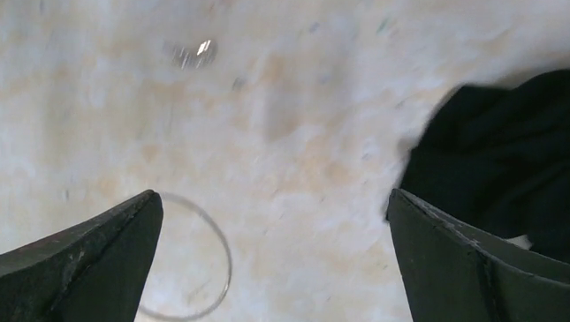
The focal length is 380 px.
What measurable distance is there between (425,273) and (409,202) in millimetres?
25

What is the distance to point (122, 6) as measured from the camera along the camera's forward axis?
260 mm

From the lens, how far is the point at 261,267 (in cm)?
29.9

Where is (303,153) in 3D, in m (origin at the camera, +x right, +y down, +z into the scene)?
(0.013, -0.006, 0.271)

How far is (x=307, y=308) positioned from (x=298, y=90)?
16.9 cm

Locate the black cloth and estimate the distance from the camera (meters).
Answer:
[564,160], 0.200 meters

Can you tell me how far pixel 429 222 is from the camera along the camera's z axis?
0.111 meters

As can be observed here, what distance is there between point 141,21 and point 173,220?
0.149m

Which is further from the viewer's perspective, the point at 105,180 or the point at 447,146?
the point at 105,180

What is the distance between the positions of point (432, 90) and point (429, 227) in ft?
0.533

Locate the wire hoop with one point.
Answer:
(229, 257)

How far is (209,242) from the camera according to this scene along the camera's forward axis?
300mm

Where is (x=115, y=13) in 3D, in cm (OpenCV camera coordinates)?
(-11.9, -10.4, 26.2)

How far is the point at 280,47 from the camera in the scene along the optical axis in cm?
25.4

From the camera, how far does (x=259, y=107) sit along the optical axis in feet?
0.875

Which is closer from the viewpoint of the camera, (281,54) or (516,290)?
(516,290)

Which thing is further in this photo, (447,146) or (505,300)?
(447,146)

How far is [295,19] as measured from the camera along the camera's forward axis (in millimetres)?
248

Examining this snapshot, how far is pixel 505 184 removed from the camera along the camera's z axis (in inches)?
8.52
